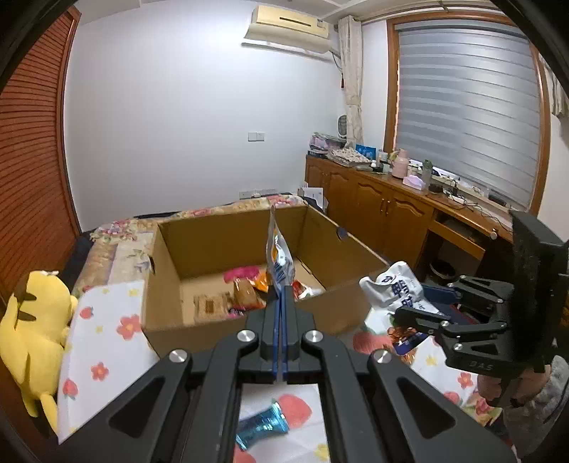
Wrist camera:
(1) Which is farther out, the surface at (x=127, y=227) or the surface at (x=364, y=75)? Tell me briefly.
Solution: The surface at (x=364, y=75), by depth.
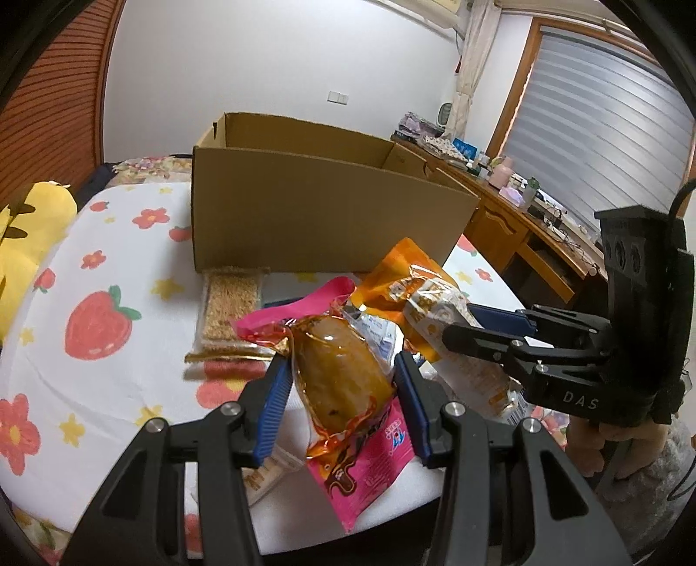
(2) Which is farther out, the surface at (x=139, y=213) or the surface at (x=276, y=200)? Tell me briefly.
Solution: The surface at (x=139, y=213), by depth.
